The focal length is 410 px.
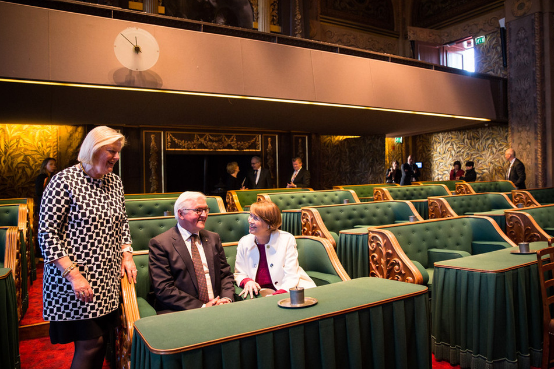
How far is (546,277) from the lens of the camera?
9.14 feet

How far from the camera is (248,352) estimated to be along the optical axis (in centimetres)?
130

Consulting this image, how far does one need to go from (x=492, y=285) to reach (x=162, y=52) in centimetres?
512

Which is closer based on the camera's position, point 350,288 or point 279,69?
point 350,288

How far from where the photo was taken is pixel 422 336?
165cm

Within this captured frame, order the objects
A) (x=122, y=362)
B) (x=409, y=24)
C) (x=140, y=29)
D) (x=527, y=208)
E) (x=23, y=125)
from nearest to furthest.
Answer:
1. (x=122, y=362)
2. (x=527, y=208)
3. (x=140, y=29)
4. (x=23, y=125)
5. (x=409, y=24)

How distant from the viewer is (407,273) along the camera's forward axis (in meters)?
3.00

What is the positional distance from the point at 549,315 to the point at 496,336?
32 cm

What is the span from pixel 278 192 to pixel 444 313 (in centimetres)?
407

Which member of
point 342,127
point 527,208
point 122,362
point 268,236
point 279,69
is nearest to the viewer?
point 122,362

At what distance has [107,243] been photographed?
6.25 ft

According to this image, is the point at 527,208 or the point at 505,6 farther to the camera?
the point at 505,6

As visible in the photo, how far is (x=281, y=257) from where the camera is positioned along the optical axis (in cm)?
244

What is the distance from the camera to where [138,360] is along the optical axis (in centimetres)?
133

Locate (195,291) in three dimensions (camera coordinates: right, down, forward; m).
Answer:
(-0.42, 0.56, 2.14)

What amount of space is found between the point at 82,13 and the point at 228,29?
2.10 metres

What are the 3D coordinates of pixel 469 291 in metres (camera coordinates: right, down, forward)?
(1.16, 0.65, 2.50)

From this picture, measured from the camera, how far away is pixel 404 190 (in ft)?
24.6

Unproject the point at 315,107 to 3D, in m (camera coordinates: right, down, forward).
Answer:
(0.72, -1.44, 7.77)

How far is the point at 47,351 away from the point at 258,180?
4976 millimetres

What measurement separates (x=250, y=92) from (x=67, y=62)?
257 centimetres

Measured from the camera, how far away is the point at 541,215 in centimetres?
475

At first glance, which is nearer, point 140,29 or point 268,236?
point 268,236
